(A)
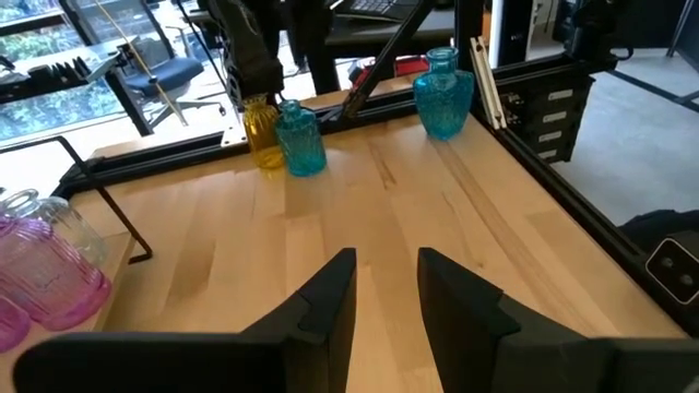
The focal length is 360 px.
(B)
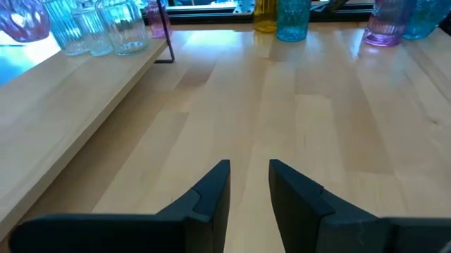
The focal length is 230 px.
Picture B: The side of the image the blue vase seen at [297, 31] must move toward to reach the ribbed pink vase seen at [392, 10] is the right.
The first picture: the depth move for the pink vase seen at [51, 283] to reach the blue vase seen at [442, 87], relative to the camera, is farther
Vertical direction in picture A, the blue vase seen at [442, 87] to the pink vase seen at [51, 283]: down.
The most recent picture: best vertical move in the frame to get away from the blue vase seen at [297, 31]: down
